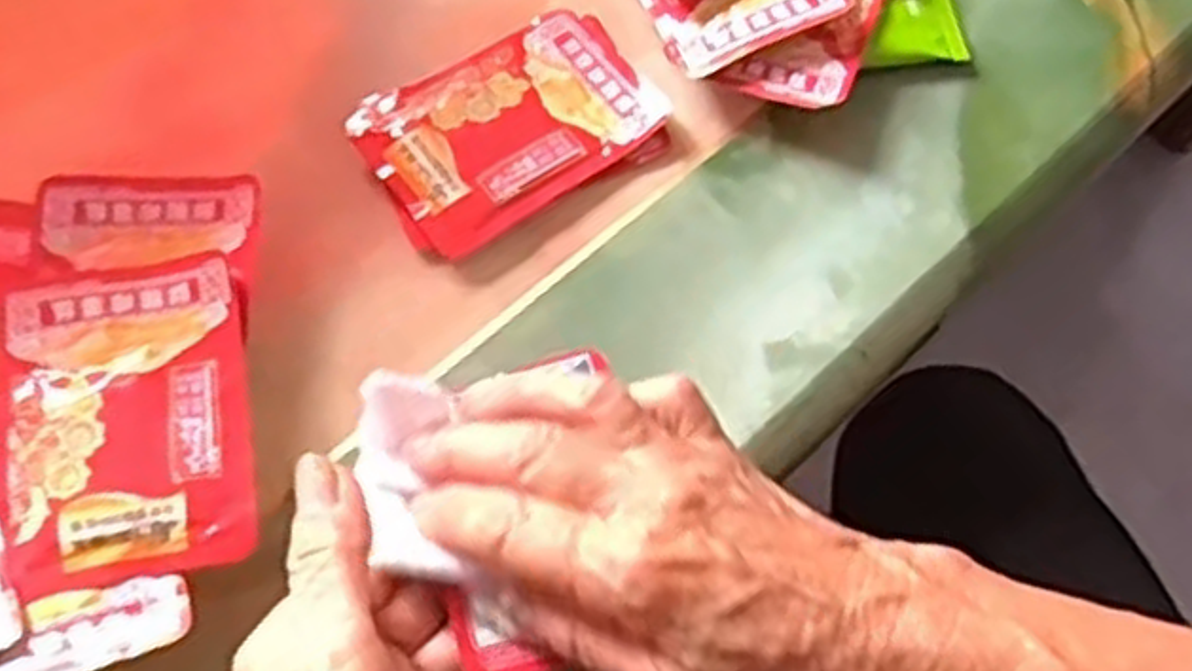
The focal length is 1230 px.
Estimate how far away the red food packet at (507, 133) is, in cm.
45.3
